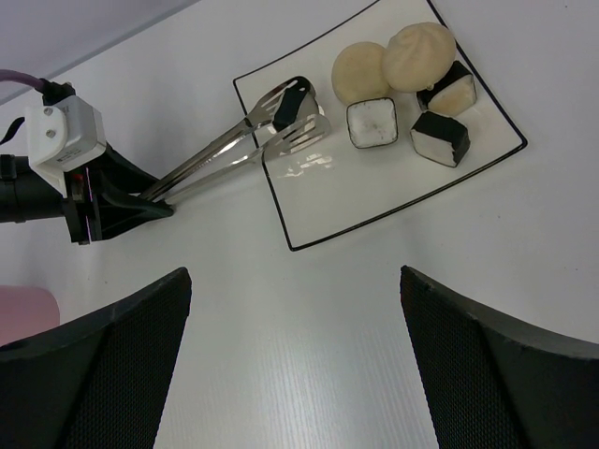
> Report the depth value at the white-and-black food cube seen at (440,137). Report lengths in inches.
11.3 in.
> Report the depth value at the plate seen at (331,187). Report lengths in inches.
14.0 in.
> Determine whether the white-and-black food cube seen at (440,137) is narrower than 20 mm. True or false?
False.
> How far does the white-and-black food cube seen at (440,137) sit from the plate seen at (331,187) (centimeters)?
11.0 cm.
